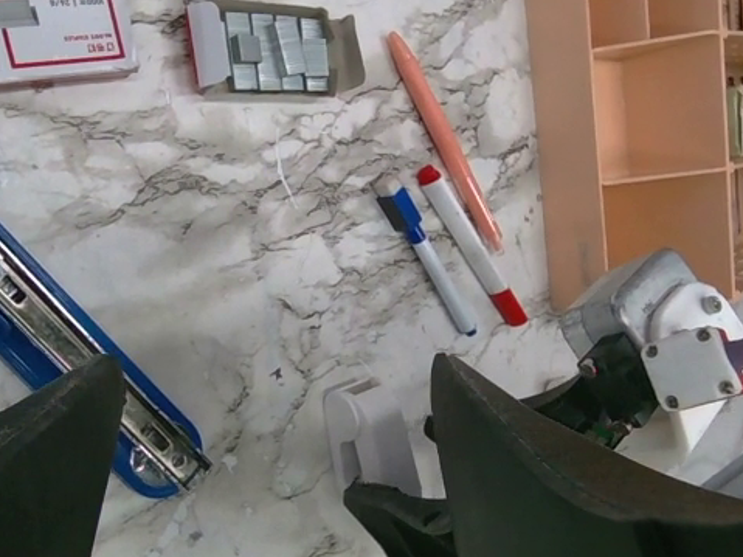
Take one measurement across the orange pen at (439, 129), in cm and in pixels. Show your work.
Physical size ~ 14.3 cm
Opposite edges: (392, 32), (499, 251)
Apparent size = sqrt((499 - 392)**2 + (251 - 32)**2) = 244 px
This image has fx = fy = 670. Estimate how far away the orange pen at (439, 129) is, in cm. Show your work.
Depth = focal length * physical size / apparent size = 670 * 14.3 / 244 = 39.3 cm
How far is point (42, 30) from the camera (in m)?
0.244
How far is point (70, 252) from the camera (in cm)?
26.9
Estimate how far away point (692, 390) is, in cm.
19.6
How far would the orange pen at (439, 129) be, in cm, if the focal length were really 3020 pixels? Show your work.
Depth = focal length * physical size / apparent size = 3020 * 14.3 / 244 = 177.0 cm
